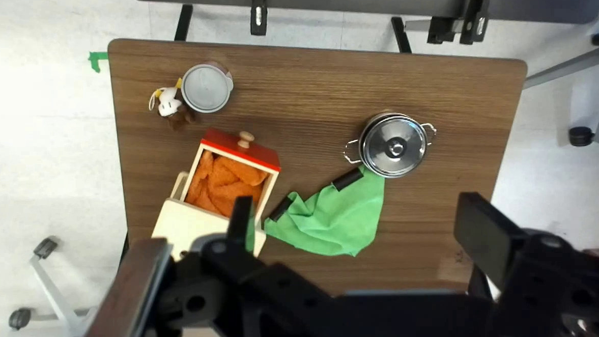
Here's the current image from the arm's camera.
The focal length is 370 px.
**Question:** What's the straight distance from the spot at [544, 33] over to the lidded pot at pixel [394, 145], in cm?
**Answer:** Approx. 102.2 cm

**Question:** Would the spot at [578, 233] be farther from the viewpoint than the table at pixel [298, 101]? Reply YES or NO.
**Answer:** YES

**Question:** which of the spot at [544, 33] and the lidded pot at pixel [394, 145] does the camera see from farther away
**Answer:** The spot at [544, 33]

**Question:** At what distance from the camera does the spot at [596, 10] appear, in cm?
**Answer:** Approx. 48.3 cm

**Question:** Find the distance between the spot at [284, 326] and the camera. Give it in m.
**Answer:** Approx. 0.081 m

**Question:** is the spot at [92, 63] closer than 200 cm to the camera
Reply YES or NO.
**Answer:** YES

